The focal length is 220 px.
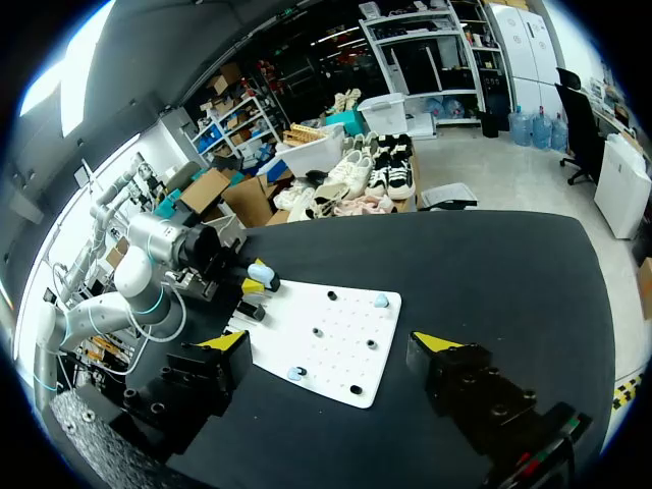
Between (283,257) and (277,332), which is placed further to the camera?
(283,257)

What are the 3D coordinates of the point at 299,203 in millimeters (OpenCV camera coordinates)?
(-154, -258, 1024)

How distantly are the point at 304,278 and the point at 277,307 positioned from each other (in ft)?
0.231

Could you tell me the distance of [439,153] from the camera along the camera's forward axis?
6.326 feet

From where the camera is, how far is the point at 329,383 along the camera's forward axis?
9.18 inches

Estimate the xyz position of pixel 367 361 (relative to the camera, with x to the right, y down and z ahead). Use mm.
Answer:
(45, 128, 236)

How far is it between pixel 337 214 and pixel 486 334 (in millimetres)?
599

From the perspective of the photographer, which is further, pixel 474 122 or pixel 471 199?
pixel 474 122

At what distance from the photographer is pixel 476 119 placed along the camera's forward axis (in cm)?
187.1

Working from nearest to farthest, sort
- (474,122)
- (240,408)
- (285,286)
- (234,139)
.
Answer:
(240,408) < (285,286) < (474,122) < (234,139)

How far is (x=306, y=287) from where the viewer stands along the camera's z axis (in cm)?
35.5

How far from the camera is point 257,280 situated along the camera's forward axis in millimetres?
352

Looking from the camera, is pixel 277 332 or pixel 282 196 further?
pixel 282 196

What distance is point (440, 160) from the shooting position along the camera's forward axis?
72.04 inches

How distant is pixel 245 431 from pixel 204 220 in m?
1.476

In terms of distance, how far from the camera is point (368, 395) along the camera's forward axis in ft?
0.675

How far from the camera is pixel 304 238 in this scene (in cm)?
46.4

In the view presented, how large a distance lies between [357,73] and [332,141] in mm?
2573

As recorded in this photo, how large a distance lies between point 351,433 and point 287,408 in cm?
9.5

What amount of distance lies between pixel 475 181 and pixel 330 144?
1.284 m

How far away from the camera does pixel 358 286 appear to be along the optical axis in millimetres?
326

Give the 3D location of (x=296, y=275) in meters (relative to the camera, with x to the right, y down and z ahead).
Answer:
(-0.062, 0.037, 0.396)

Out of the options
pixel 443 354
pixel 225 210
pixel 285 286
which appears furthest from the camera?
pixel 225 210
